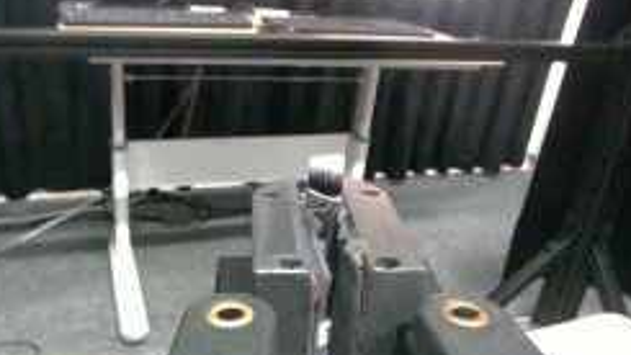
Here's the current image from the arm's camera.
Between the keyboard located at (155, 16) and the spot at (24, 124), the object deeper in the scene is the spot at (24, 124).
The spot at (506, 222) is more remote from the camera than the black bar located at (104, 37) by 4.4 ft.
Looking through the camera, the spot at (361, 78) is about 5.5 ft away.
